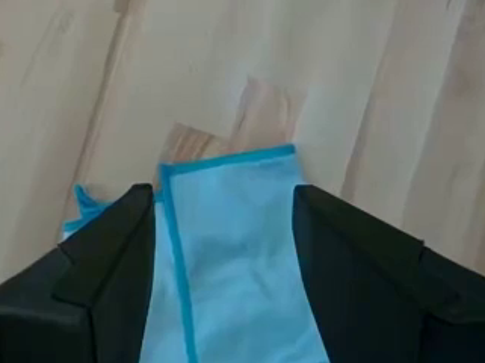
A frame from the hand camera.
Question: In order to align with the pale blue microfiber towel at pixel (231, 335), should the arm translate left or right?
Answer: Right

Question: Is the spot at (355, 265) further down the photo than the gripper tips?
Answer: Yes

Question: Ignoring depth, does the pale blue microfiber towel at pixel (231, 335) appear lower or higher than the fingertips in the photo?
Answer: Lower

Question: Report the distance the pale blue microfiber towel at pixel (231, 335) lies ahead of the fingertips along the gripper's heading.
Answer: About 16.6 centimeters

